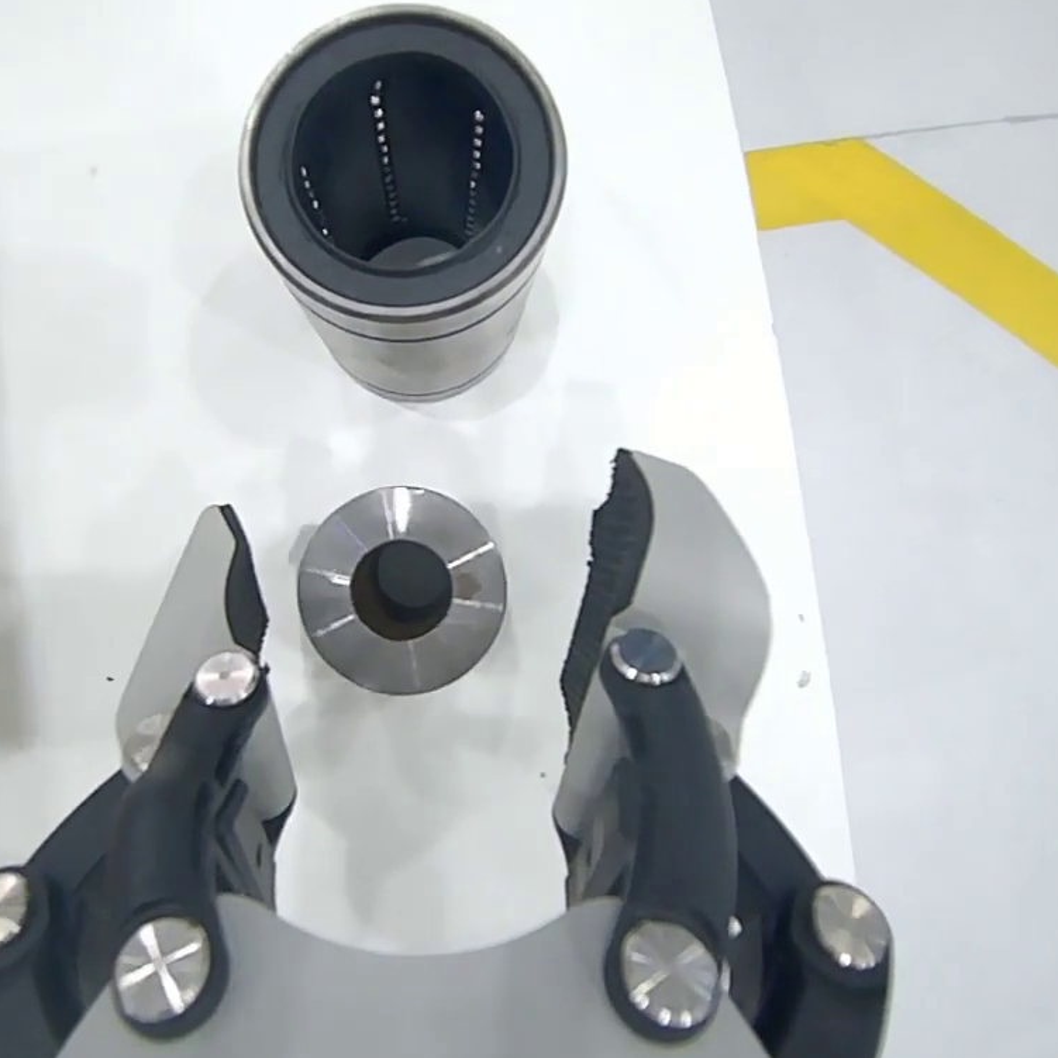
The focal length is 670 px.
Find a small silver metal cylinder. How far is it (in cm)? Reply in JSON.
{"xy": [403, 155], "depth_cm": 12.8}
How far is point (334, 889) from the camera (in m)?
0.17
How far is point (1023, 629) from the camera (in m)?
0.72
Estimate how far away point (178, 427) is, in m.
0.17
